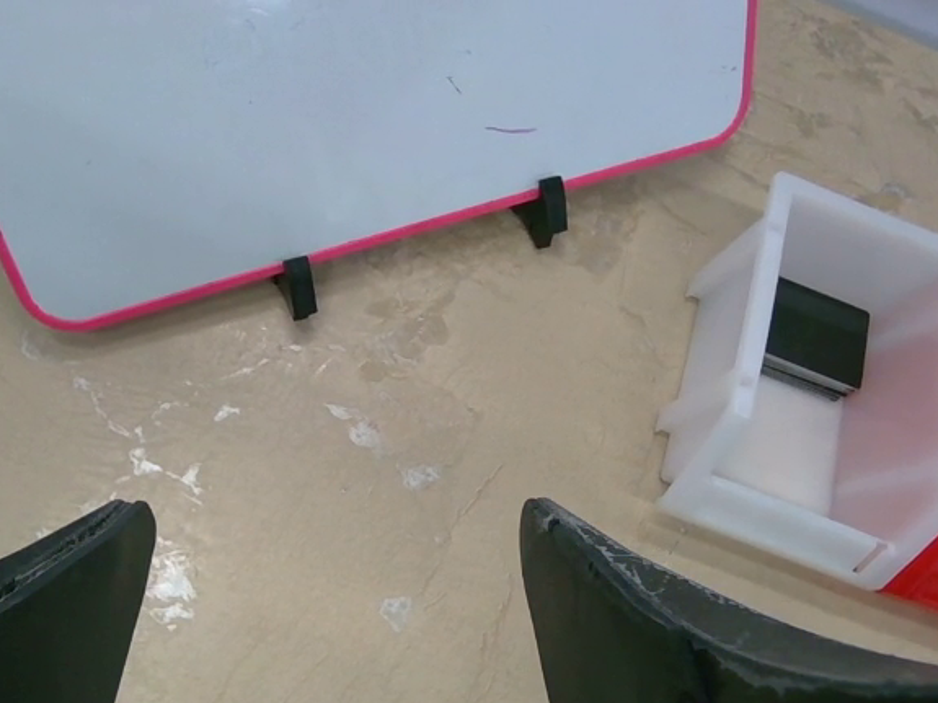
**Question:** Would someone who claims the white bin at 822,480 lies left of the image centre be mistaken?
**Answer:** Yes

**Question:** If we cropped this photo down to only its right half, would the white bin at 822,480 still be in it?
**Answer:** Yes

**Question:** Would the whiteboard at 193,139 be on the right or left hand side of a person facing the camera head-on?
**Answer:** Right

